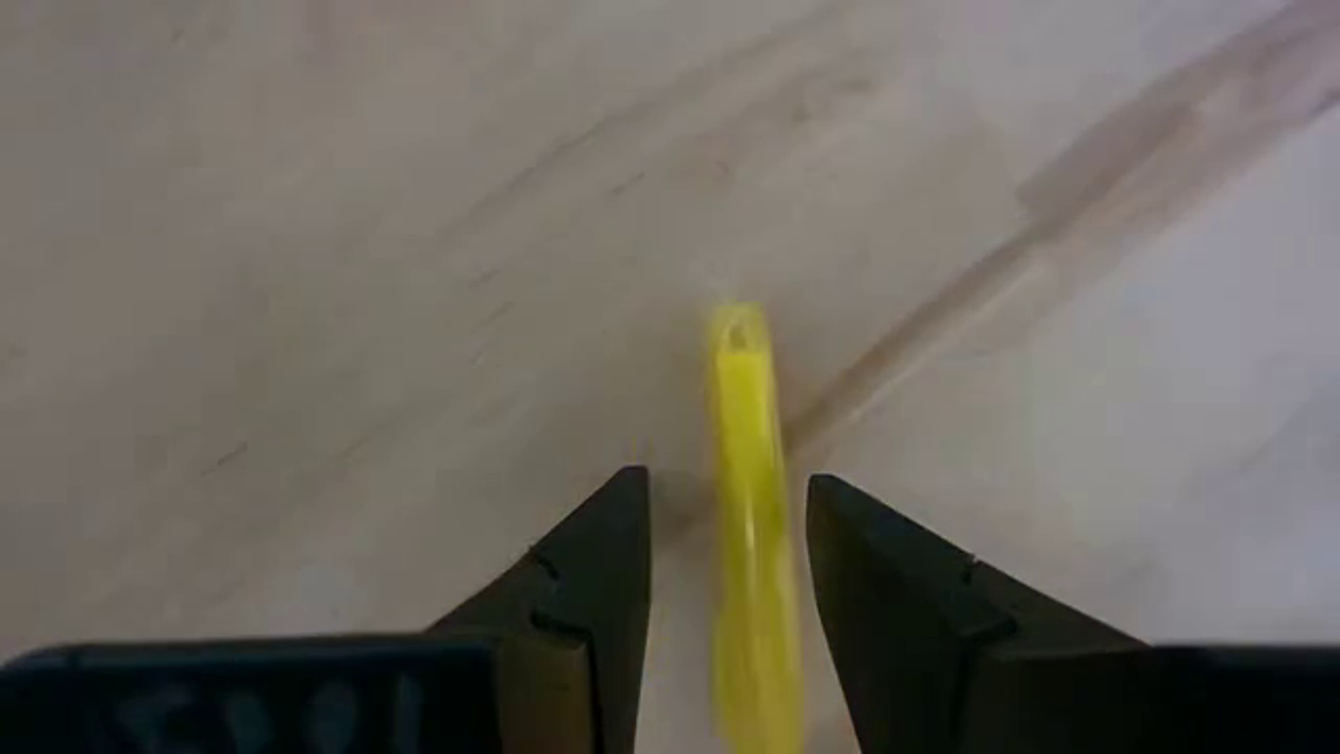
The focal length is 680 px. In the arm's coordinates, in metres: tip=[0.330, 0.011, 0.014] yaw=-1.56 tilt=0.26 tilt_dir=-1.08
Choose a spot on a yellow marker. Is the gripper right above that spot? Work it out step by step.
Yellow marker: at (746, 514)
Going straight down, the gripper lands at: (738, 501)
Offset right in the image ~ 0.001 m
Offset up in the image ~ -0.002 m
Image right, in the arm's axes = (cos(yaw), sin(yaw)) = (cos(-1.56), sin(-1.56)) = (0.011, -1.000)
Image up, in the arm's axes = (-sin(yaw), cos(yaw)) = (1.000, 0.011)
Move = offset right * image right + offset up * image up = 0.001 * (0.011, -1.000) + (-0.002) * (1.000, 0.011) = (-0.002, -0.001) m
Target = tip + move = (0.330, 0.011) + (-0.002, -0.001) = (0.328, 0.010) m
Distance to move = sqrt((-0.002)**2 + (-0.001)**2) = 0.002 m
Lined up (within 0.02 m)? 0.002 < 0.02, so yes
